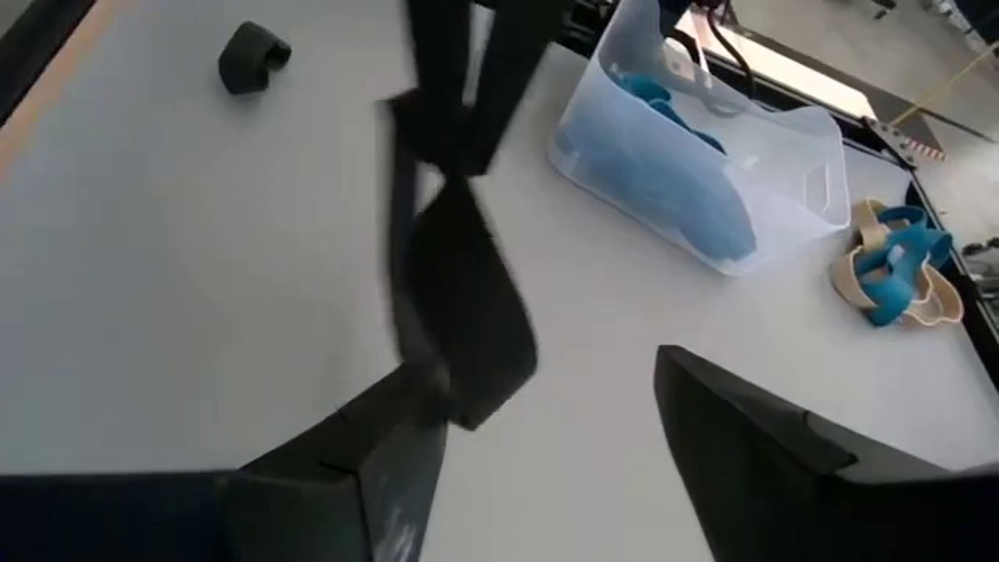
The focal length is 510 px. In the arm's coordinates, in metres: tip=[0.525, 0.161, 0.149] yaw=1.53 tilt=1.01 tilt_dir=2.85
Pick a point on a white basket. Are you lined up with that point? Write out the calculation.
White basket: pixel (754, 202)
Where the gripper would land if it went straight down: (410, 500)
Error right in the picture ≈ 0.177 m
Error up in the picture ≈ 0.170 m
Picture right, in the arm's axes = (cos(yaw), sin(yaw)) = (cos(1.53), sin(1.53)) = (0.041, 0.999)
Picture up, in the arm's axes = (-sin(yaw), cos(yaw)) = (-0.999, 0.041)
Move = error right * picture right + error up * picture up = 0.177 * (0.041, 0.999) + 0.170 * (-0.999, 0.041) = (-0.163, 0.184) m
Target = tip + move = (0.525, 0.161) + (-0.163, 0.184) = (0.362, 0.345) m
Length of the move = sqrt((-0.163)^2 + 0.184^2) = 0.246 m
Lined up (within 0.02 m)? 0.246 >= 0.02, so no
